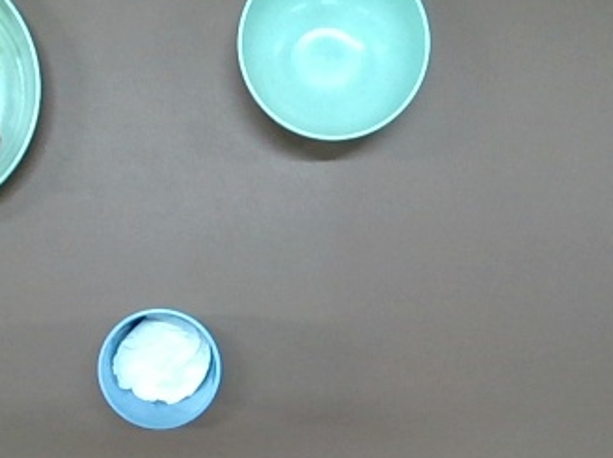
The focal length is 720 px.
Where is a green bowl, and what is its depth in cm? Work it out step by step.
Location: (332, 40)
Endpoints: (239, 43), (429, 43)
Size in pixels = 429 − 239 = 190 px
True size ≈ 13.4 cm
Distance = focal length × true size / size in pixels = 720 × 13.4 / 190 = 50.8 cm
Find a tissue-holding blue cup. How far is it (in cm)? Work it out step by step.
Location: (151, 414)
Endpoints: (99, 369), (220, 369)
Size in pixels = 220 − 99 = 121 px
True size ≈ 9.2 cm
Distance = focal length × true size / size in pixels = 720 × 9.2 / 121 = 54.7 cm
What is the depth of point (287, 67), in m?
0.54
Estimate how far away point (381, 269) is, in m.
0.57
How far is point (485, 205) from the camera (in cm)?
56.5
